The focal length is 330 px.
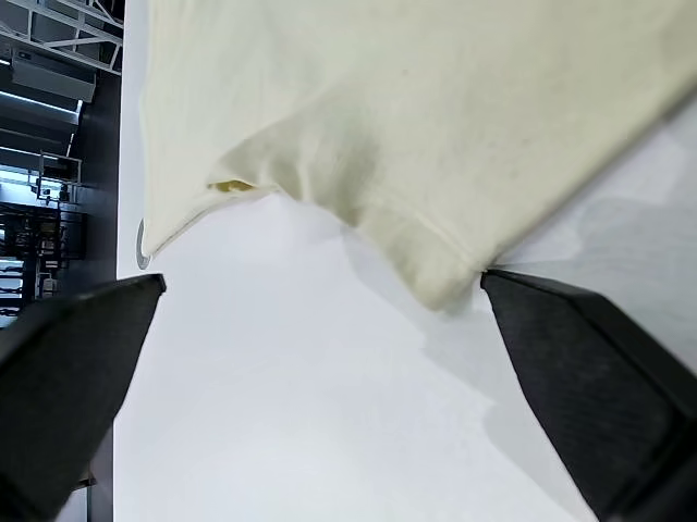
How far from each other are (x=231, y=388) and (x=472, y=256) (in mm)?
179

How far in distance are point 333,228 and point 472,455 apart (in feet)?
0.34

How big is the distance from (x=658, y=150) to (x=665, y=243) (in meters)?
0.02

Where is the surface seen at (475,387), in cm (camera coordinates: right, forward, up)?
(4.1, 10.5, -3.6)

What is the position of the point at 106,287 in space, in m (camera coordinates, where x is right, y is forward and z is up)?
(-0.056, 0.077, -0.003)

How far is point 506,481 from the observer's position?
0.10 m

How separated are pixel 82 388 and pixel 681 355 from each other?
130 millimetres

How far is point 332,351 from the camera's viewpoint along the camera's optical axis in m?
0.15

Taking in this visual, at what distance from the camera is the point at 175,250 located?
0.30m

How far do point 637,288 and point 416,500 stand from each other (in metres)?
0.10

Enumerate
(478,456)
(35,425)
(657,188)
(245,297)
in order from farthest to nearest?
1. (245,297)
2. (478,456)
3. (657,188)
4. (35,425)

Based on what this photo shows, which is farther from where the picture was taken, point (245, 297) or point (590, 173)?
point (245, 297)

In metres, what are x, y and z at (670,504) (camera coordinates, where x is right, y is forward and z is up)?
(0.043, 0.043, -0.031)

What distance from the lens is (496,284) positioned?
0.269 ft

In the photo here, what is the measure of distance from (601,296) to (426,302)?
0.177 ft

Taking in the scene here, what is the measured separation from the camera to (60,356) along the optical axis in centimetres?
6.0

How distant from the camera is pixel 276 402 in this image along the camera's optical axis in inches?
7.03

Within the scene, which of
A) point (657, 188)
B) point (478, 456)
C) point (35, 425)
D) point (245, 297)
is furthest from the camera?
point (245, 297)

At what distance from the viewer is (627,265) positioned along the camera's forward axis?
3.18 inches

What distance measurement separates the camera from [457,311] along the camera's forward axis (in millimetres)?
108

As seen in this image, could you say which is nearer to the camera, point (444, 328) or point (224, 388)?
point (444, 328)

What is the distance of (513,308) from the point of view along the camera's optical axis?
0.08m
